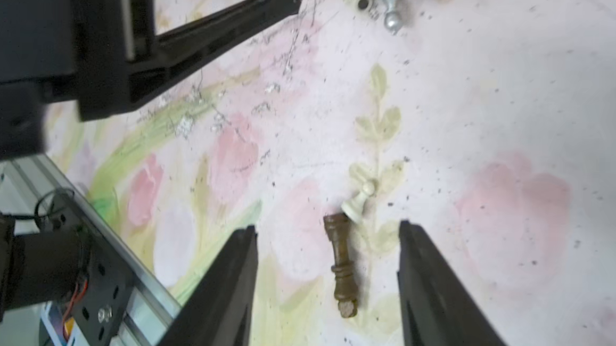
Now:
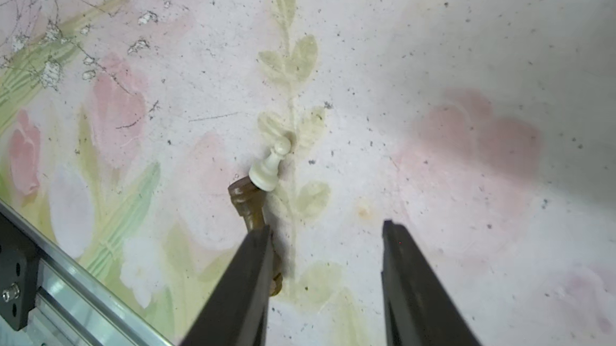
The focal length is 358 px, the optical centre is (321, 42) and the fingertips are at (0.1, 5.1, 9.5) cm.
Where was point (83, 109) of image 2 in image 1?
[205, 154]
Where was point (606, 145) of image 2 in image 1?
out of view
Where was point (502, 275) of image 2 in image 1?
[546, 307]
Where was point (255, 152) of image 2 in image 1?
[344, 194]
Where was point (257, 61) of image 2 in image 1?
[354, 123]
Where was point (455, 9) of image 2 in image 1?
[503, 94]
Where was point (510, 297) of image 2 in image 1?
[554, 329]
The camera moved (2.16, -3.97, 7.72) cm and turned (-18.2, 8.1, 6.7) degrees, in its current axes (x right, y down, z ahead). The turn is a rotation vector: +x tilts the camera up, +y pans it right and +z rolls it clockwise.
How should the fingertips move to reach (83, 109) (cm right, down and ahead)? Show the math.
In image 1: (205, 154)
Lens distortion: small
Without the rotation = (205, 154) rotated by (18.2, -8.1, -6.7) degrees = (161, 55)
Shift in x = 161 − 83 = 78 px
Pixels from centre = 161 − 321 = -160 px
Depth = (focal length × move right − pixels from centre × move ahead) / shift = (358 × 2.16 − (-160) × 7.72) / 78 = (773.28 − (-1235.2)) / 78 = 2008.48 / 78 = 25.7 cm
Right of the camera ≈ -17.0 cm
Down from the camera ≈ 4.5 cm
From the fingertips = (right, down, depth) − fingertips = (-17.0, 4.5, 25.7) − (0.1, 5.1, 9.5) = (-17.1, -0.6, 16.2) cm
Between the fingers? no
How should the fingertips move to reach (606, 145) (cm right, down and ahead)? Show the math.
In image 1: out of view, so can't triangulate
Depth by eye ≈ 12.6 cm
Right of the camera ≈ 10.1 cm
Down from the camera ≈ 3.4 cm
From the fingertips = (right, down, depth) − fingertips = (10.1, 3.4, 12.6) − (0.1, 5.1, 9.5) = (10.0, -1.7, 3.1) cm
Between the fingers? no
